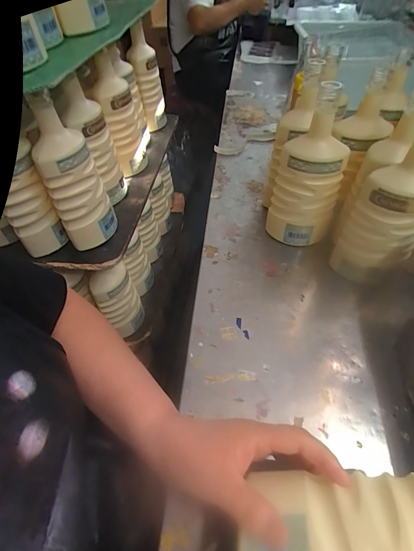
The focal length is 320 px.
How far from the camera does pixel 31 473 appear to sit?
0.22 metres

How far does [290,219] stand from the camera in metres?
0.55

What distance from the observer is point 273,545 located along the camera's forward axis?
21.1cm

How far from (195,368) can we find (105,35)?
0.53 metres

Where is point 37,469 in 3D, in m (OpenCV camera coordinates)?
(-0.120, 0.137, 0.223)

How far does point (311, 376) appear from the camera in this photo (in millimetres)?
417

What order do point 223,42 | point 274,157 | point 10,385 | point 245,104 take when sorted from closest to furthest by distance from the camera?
point 10,385, point 274,157, point 245,104, point 223,42

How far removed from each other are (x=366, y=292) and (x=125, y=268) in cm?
46.2

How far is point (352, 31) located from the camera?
33.25 inches

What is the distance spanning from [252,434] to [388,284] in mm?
380

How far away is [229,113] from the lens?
0.88m

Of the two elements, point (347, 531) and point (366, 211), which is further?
point (366, 211)

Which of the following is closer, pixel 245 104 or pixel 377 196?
pixel 377 196

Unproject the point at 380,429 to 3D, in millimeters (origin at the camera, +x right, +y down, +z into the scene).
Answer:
(205, 182, 375)

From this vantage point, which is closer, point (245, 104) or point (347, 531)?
point (347, 531)

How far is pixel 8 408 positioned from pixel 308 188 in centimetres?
46.3

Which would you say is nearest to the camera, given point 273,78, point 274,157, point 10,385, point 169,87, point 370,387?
point 10,385

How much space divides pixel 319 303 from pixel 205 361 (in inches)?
8.07

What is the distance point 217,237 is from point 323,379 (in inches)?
11.97

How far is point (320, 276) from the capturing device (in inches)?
21.05

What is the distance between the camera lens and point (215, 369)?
425 millimetres

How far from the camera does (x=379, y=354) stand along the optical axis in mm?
441

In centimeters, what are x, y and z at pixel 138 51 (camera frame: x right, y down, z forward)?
(-14.0, -46.0, 65.1)
